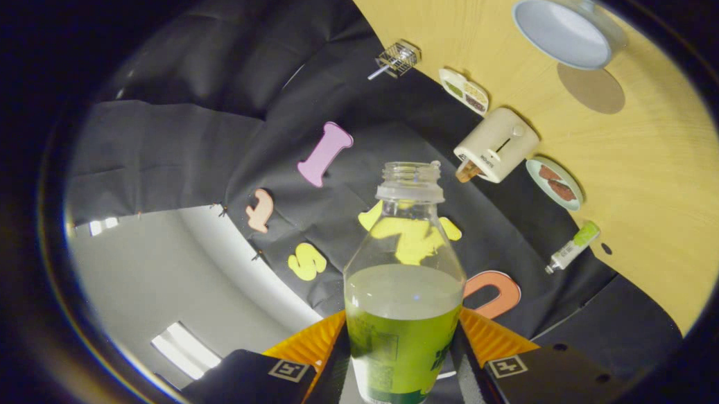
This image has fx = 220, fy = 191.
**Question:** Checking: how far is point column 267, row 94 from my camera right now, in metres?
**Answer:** 0.866 metres

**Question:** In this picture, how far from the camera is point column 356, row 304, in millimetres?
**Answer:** 93 millimetres

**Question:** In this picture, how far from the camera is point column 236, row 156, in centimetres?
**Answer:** 106.3 centimetres

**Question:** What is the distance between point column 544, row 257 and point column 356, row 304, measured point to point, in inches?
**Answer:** 33.0 inches

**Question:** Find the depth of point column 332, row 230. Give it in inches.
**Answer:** 37.6 inches

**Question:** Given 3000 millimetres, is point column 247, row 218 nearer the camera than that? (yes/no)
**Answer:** yes

